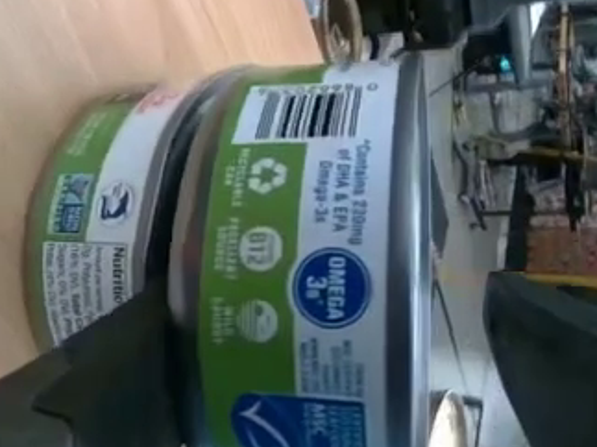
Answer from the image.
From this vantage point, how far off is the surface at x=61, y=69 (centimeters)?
13
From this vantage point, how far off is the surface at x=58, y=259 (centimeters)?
11
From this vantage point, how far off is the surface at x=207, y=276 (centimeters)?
9
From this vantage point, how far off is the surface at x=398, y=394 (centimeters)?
9
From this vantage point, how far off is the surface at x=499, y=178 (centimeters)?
574
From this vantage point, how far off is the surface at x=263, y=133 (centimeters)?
10
